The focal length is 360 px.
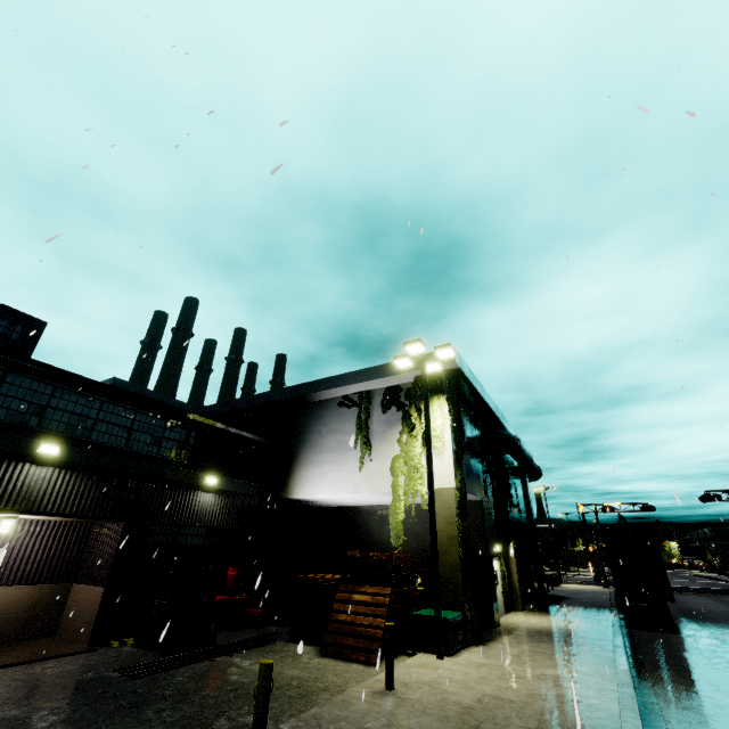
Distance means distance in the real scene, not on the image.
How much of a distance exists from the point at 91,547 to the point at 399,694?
37.8 ft

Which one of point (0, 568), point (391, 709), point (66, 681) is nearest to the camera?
point (391, 709)

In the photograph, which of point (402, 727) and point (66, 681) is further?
point (66, 681)

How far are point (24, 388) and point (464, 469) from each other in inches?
658

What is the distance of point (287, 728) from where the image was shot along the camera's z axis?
6.14 meters

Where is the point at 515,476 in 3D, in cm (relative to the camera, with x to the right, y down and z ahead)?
(1205, 896, 2911)

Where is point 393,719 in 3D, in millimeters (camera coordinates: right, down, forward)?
(525, 6411, 6586)

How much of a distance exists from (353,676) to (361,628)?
63.8 inches

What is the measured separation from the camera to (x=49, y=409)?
37.6ft

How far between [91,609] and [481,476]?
17460 mm

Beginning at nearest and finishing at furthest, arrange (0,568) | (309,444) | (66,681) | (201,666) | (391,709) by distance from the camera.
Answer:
(391,709) < (66,681) < (201,666) < (0,568) < (309,444)

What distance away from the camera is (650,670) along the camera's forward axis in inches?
429

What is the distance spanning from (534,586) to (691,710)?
2088 centimetres

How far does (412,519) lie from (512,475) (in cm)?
1272

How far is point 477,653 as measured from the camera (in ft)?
36.4

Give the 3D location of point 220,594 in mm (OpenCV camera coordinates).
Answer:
(-5917, 9426, 14969)

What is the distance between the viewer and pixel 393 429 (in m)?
16.8

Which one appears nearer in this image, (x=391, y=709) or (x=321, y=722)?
(x=321, y=722)

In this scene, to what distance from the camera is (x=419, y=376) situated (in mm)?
16656

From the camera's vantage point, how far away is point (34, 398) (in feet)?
36.7

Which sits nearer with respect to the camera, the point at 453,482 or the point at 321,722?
the point at 321,722

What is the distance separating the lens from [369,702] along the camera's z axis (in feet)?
23.9

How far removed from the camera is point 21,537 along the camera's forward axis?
11641 millimetres
